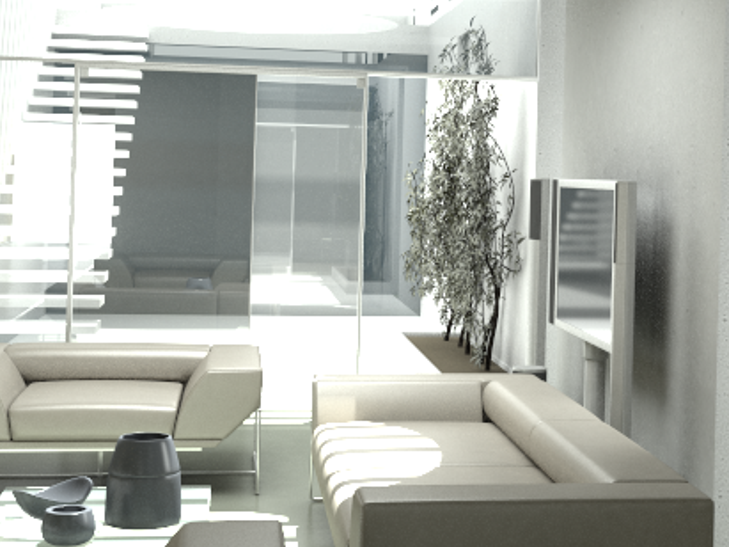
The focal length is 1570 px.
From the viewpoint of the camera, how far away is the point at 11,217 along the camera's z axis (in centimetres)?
987

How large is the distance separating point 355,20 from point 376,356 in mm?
3651

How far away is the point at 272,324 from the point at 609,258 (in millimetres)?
3375

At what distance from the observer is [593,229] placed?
743cm

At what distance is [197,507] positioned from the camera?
20.1 feet

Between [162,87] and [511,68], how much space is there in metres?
2.20

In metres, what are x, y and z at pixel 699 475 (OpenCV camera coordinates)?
(1.37, 0.83, 6.42)

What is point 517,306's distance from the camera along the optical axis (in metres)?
10.7

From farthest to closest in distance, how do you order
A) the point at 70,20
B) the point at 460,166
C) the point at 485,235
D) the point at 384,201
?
1. the point at 384,201
2. the point at 460,166
3. the point at 485,235
4. the point at 70,20

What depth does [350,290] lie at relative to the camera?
10.0m

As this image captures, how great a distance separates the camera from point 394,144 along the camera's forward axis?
16.2 m

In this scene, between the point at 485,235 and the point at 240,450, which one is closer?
the point at 240,450

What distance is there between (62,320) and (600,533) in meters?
6.04

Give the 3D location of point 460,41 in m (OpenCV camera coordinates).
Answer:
(0.61, -1.48, 10.02)

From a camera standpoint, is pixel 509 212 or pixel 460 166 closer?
pixel 509 212

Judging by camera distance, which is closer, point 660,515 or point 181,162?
point 660,515

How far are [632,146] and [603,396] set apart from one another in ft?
4.02

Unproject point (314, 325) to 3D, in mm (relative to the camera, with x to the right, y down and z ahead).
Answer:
(-304, 323, 10021)

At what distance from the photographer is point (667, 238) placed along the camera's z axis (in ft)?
22.8

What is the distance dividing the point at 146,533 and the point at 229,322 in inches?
171

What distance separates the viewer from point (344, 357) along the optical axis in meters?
10.1

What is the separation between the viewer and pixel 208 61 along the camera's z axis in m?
9.90

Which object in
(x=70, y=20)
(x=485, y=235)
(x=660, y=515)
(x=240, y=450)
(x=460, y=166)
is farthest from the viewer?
(x=460, y=166)
